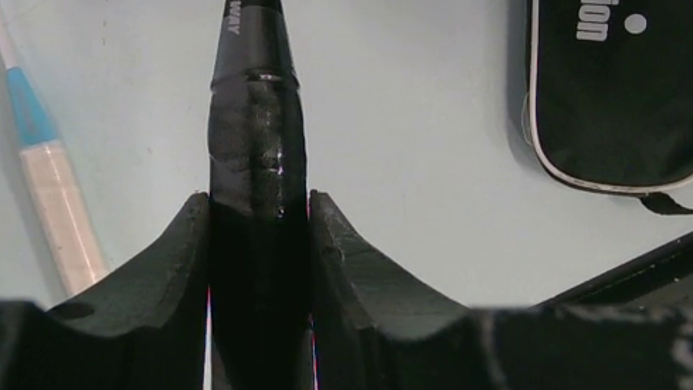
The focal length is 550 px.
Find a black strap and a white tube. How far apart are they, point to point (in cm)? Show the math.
Black strap: pixel (658, 203), depth: about 31.5 cm
White tube: pixel (60, 206), depth: about 32.7 cm
Offset in the image plane: about 35.2 cm
Depth offset = 32.7 - 31.5 = 1.2 cm
Straight-line distance = sqrt(offset in the image plane^2 + depth offset^2) = sqrt(35.2^2 + 1.2^2) = 35.2 cm
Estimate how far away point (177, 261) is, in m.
0.10
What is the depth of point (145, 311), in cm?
7.3
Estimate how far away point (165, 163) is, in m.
0.34
